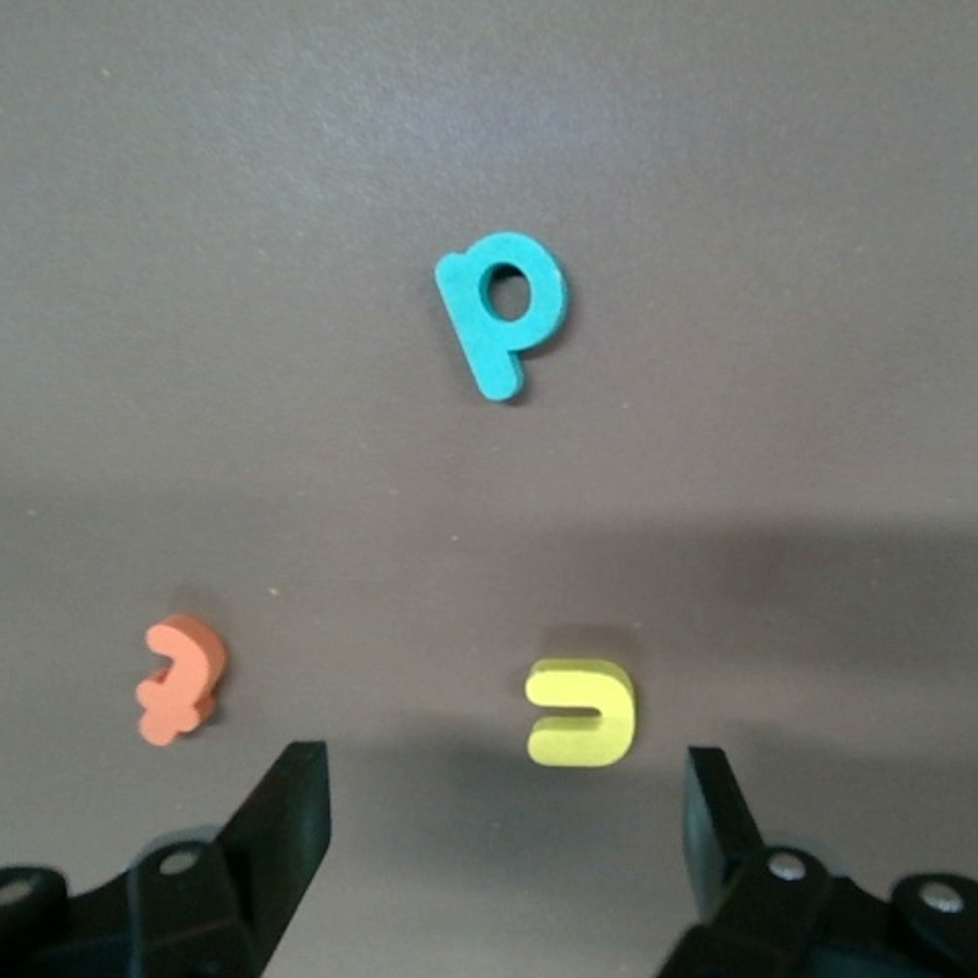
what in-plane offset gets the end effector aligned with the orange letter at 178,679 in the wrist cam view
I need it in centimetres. left: 8.1, up: 1.3
